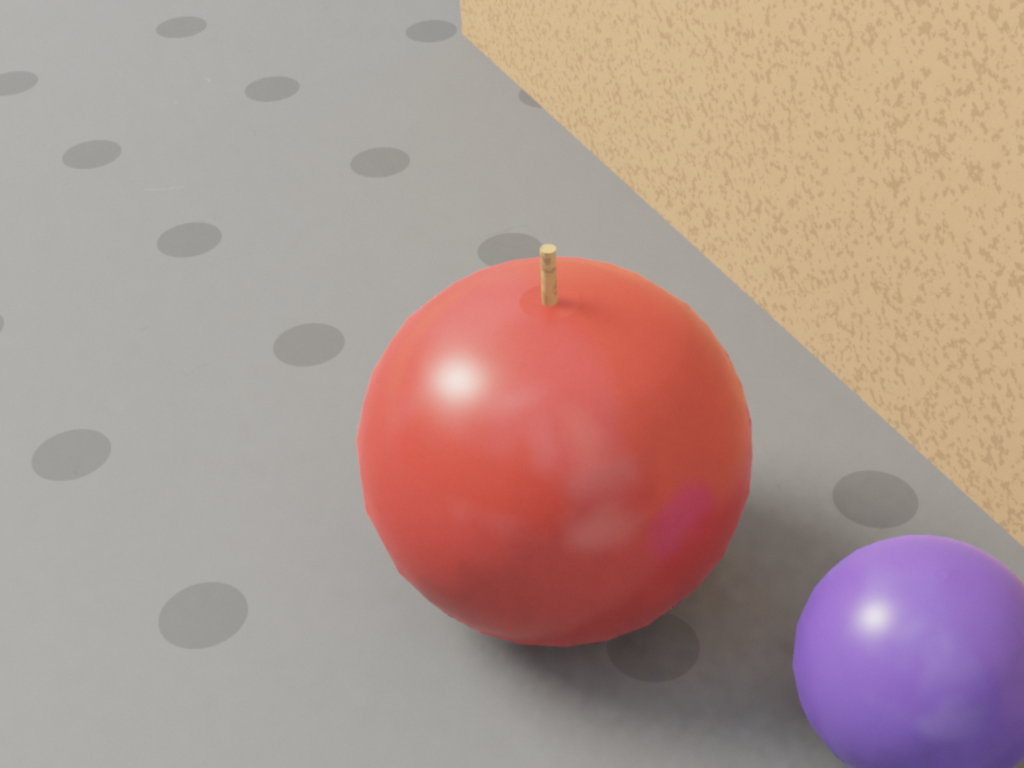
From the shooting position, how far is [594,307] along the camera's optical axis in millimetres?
228

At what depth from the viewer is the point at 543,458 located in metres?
0.215

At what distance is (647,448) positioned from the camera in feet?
0.714

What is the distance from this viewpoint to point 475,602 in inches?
8.99

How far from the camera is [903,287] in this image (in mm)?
279

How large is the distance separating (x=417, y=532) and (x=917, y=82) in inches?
4.76

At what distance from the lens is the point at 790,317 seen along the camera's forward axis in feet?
1.056

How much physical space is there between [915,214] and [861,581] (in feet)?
0.278

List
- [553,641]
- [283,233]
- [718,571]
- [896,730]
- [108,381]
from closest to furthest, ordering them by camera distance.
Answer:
1. [896,730]
2. [553,641]
3. [718,571]
4. [108,381]
5. [283,233]

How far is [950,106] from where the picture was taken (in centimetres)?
25.0

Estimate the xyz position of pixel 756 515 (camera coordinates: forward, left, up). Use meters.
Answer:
(0.279, -0.048, -0.026)

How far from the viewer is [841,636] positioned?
0.696 ft

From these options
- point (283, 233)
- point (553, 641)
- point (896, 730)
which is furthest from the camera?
point (283, 233)

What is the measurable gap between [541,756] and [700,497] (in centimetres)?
5.2

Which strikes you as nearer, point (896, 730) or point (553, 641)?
point (896, 730)

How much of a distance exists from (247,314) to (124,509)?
0.068 meters

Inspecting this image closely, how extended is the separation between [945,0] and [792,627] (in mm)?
112

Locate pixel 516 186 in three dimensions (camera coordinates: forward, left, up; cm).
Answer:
(38.0, -0.1, 5.3)

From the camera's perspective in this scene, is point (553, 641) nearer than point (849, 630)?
No

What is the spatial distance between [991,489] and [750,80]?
10.0 centimetres

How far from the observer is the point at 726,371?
0.236 m

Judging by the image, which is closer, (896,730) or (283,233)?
(896,730)

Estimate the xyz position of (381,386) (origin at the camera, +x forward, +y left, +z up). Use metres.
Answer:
(0.235, 0.022, 0.000)
